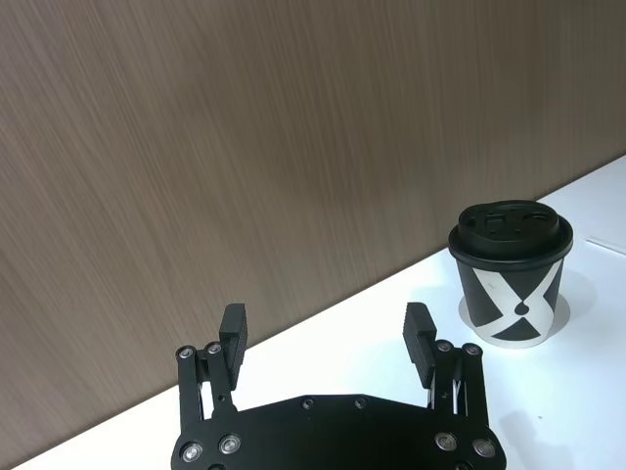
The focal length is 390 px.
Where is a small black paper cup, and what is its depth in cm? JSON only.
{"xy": [514, 275], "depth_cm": 28.1}
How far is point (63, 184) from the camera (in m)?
0.307
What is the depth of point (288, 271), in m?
0.417
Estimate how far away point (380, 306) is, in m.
0.429
